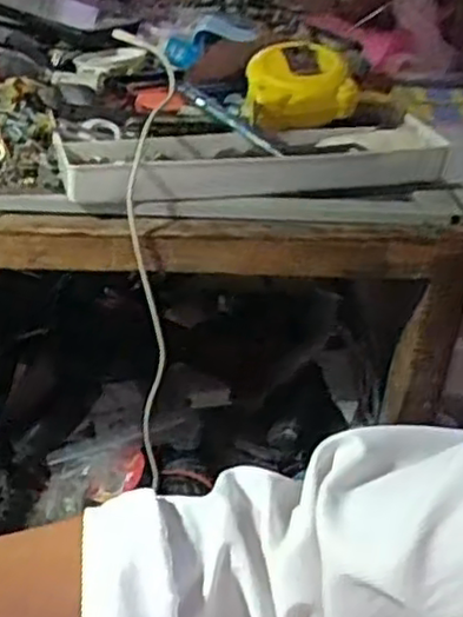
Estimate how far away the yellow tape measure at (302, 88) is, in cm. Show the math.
Edge pixels: (246, 89), (360, 89)
Actual span ≈ 8.3 cm
Apparent span = 360 - 246 = 114 px
Focal length ≈ 810 px
Depth = focal length · actual span / apparent span = 810 · 8.3 / 114 = 59.0 cm
